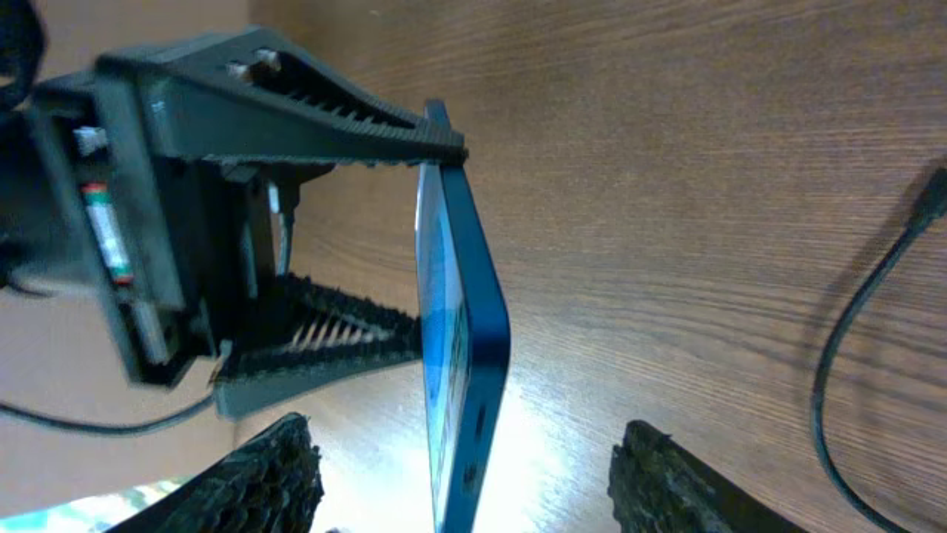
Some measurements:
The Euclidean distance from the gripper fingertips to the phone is 28 millimeters.
